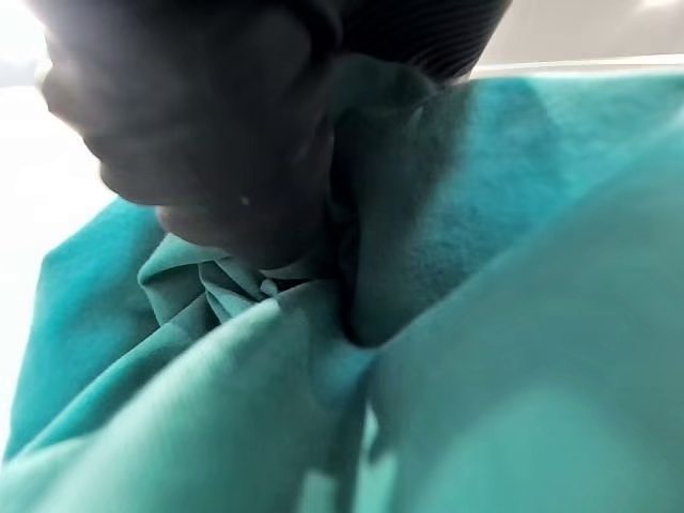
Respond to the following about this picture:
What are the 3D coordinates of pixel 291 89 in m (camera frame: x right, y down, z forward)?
(-0.006, -0.032, 0.060)

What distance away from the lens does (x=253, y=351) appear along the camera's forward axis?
6.4cm

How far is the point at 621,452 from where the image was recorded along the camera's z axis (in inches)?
1.53

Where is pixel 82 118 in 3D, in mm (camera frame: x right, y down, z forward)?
(-36, -23, 50)

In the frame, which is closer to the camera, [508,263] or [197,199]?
[508,263]

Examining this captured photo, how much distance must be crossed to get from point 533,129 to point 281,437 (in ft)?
0.235

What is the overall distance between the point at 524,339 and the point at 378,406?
2.9cm

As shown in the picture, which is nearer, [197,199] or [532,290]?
[532,290]

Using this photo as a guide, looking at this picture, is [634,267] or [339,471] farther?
[339,471]

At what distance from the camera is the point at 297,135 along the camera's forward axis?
2.78 inches

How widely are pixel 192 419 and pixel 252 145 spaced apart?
0.052m

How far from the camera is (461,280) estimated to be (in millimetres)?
66

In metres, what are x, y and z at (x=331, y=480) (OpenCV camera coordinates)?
(0.001, 0.043, 0.070)

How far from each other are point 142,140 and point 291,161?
0.096 ft

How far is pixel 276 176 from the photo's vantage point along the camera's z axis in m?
0.077

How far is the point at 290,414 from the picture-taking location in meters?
0.061

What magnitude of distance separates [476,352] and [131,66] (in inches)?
2.53

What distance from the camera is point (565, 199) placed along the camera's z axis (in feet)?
0.197

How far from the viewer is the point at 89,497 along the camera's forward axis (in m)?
0.054

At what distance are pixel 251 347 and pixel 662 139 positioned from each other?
75 millimetres

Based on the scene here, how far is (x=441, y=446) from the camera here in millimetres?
53
